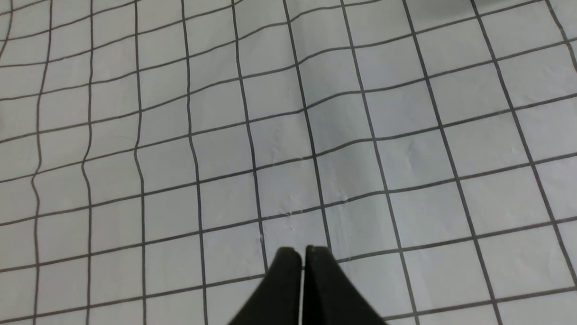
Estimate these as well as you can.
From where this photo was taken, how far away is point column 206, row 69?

That's 0.366 m.

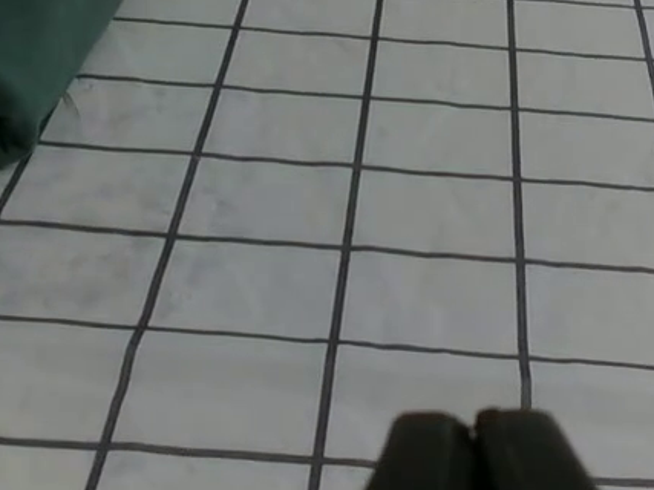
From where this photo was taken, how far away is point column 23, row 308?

That's 0.351 m.

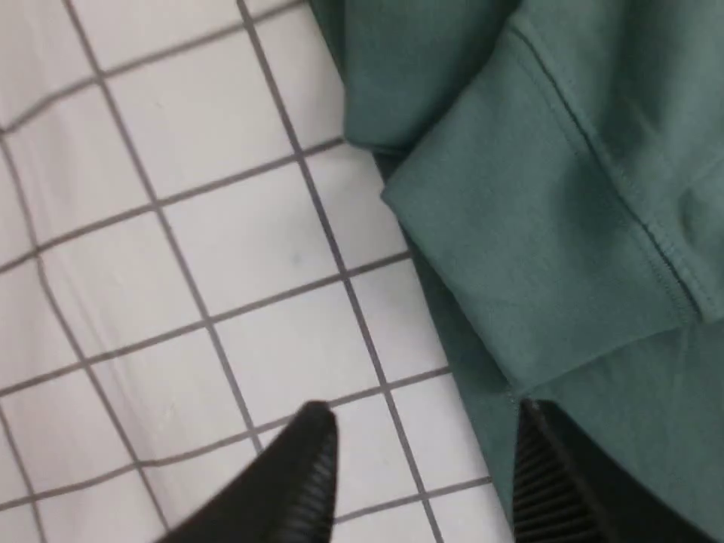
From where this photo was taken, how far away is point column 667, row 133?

That's 0.166 m.

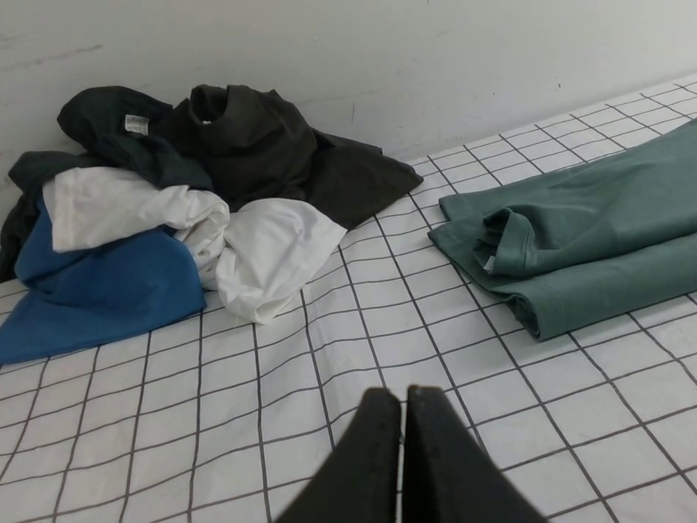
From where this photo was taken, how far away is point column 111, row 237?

That's 0.639 m.

